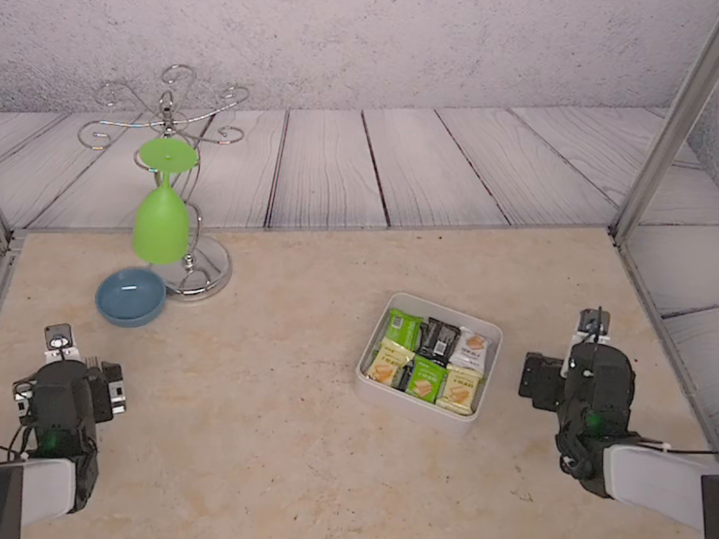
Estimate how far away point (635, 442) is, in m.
0.680
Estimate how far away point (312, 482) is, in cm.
92.1
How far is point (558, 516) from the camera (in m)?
0.890
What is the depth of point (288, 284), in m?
1.160
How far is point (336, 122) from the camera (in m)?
1.101
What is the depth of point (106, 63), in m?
1.017
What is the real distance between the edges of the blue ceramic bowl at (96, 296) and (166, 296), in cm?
12.4
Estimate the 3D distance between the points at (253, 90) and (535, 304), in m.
0.601
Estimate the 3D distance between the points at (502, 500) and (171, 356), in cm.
54.1
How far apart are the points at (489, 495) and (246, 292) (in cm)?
50.6
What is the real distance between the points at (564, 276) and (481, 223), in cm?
18.4
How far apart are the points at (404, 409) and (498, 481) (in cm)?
16.1
